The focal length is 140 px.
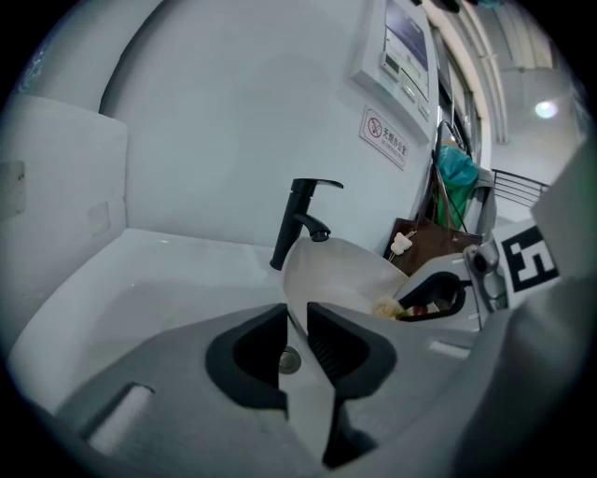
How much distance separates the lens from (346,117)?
0.309m

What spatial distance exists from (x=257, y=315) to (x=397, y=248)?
0.537 meters

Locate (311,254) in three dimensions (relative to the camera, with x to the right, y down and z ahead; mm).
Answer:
(23, 32, 249)

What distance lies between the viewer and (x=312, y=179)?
0.699 ft

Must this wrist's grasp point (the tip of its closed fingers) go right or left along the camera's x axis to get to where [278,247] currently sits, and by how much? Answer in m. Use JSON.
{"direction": "left", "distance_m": 0.046}

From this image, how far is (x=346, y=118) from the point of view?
0.310m

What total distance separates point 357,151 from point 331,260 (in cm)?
32.1

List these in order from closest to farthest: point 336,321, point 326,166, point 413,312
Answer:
1. point 336,321
2. point 413,312
3. point 326,166

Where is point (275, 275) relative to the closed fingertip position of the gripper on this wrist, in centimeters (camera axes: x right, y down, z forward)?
(-5.2, 2.3, 15.6)

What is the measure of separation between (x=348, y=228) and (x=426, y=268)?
0.303 m

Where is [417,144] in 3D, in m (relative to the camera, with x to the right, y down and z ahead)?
(0.499, -0.388, 0.424)

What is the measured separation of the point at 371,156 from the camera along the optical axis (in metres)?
0.376

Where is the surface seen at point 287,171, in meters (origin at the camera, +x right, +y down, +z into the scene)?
(-0.025, -0.153, 0.313)

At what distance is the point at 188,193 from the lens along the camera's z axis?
0.251m

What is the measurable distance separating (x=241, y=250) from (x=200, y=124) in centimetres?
28.5

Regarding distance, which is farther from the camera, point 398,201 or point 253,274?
point 398,201

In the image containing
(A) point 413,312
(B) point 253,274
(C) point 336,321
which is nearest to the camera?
(C) point 336,321

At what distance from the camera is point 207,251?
25.2 cm

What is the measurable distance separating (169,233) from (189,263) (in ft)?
0.418

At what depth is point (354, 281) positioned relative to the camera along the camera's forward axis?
293 mm

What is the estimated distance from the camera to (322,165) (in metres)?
0.337

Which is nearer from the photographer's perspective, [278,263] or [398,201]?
[278,263]

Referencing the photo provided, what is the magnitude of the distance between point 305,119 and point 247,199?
9.29 inches

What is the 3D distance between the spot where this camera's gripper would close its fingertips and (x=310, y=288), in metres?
0.123

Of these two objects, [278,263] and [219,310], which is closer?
[219,310]

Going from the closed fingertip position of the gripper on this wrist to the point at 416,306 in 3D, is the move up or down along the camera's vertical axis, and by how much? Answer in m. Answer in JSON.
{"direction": "down", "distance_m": 0.040}

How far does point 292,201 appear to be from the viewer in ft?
0.791
